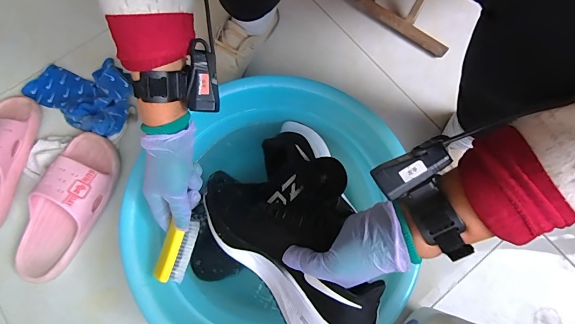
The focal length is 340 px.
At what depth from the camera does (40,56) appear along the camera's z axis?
0.690 metres

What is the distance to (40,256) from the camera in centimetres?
55.8

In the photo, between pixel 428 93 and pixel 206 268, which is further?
pixel 428 93

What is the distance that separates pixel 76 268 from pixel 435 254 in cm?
56.4

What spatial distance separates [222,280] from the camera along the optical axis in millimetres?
536

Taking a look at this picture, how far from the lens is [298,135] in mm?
539

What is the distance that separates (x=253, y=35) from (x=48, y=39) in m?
0.471

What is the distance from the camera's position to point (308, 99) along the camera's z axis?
539 mm

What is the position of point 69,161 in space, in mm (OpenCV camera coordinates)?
(-374, -2, 568)

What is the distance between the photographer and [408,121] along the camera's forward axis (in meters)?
0.638

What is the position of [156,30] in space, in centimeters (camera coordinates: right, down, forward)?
(-13.9, -13.9, 34.8)

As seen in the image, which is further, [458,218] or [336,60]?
[336,60]

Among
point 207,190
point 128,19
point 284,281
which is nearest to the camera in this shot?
point 128,19

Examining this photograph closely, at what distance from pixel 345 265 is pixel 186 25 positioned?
0.309 meters

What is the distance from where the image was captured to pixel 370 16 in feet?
2.236

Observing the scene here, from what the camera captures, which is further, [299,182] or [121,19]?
[299,182]

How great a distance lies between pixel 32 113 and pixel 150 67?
418 mm

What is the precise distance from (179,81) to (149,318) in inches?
11.88

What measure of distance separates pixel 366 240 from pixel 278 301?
0.449 feet

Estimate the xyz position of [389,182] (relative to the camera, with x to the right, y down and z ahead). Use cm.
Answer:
(9.7, 1.9, 32.8)

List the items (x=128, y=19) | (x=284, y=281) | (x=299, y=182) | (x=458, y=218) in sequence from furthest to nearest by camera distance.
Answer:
(x=299, y=182) > (x=284, y=281) > (x=128, y=19) > (x=458, y=218)

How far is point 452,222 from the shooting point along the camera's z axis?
0.993 ft

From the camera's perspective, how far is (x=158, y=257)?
1.562 ft
